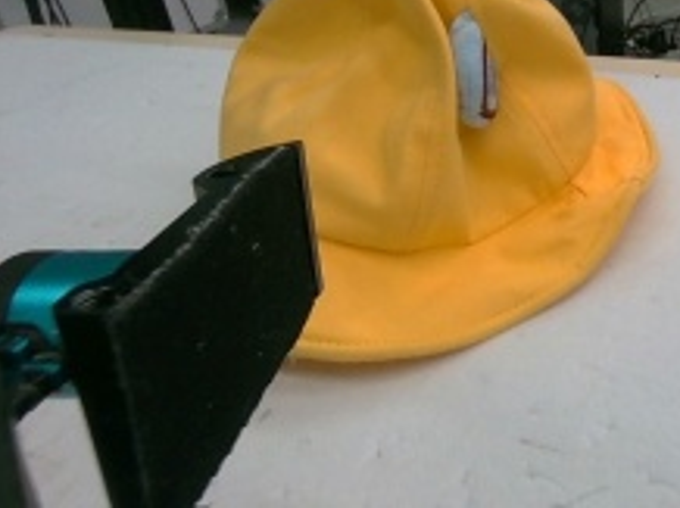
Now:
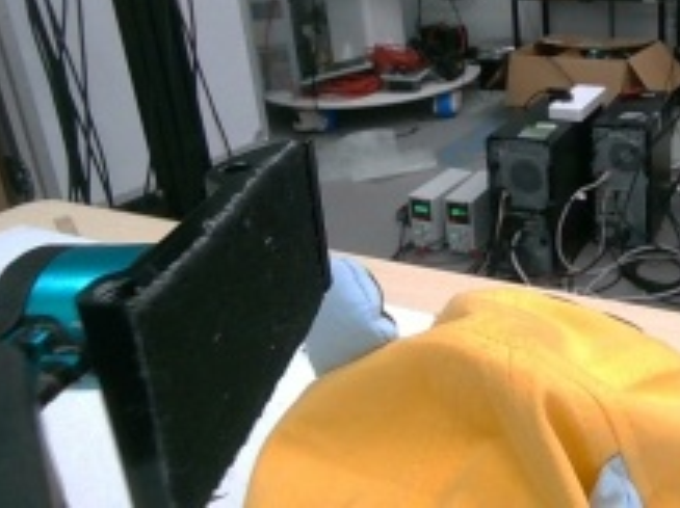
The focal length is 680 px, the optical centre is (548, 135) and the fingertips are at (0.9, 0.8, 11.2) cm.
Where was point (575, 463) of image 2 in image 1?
[438, 9]
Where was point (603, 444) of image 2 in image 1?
out of view
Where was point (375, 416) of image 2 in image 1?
[310, 21]
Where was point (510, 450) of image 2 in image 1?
[399, 18]
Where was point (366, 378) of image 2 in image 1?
out of view
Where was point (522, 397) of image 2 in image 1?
out of view
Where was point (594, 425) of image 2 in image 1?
out of view
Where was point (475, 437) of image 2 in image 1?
[377, 23]
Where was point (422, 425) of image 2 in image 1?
[342, 23]
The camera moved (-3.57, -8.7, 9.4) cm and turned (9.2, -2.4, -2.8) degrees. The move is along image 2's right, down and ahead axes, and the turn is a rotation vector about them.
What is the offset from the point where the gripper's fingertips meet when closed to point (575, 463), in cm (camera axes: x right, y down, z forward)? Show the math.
Same point in image 1: (438, 9)
Lens distortion: small
Corrected for the turn = (438, 9) rotated by (-9.2, 2.4, 2.8) degrees = (472, 116)
Disparity in y = 116 - 463 = -347 px
Pixels from centre = 116 - 135 = -19 px
Depth = (focal length * move down - pixels from centre * move ahead) / disparity = (680 * (-8.7) - (-19) * 9.4) / (-347) = (-5916 - (-178.6)) / (-347) = -5737.4 / (-347) = 16.5 cm
Right of the camera = (x - centre x) * depth / focal length = (575 - 548) * 16.5 / 680 = 0.7 cm
Down from the camera = (y - centre y) * depth / focal length = (463 - 135) * 16.5 / 680 = 8.0 cm
From the fingertips = (right, down, depth) - fingertips = (0.7, 8.0, 16.5) - (0.9, 0.8, 11.2) = (-0.2, 7.2, 5.3) cm
Between the fingers? no
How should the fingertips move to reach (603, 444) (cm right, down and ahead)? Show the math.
Same point in image 1: out of view, so can't triangulate
Estimated depth ~ 16.8 cm
Right of the camera = (x - centre x) * depth / focal length = (603 - 548) * 16.8 / 680 = 1.4 cm
Down from the camera = (y - centre y) * depth / focal length = (444 - 135) * 16.8 / 680 = 7.6 cm
From the fingertips = (right, down, depth) - fingertips = (1.4, 7.6, 16.8) - (0.9, 0.8, 11.2) = (0.5, 6.8, 5.6) cm
Between the fingers? no
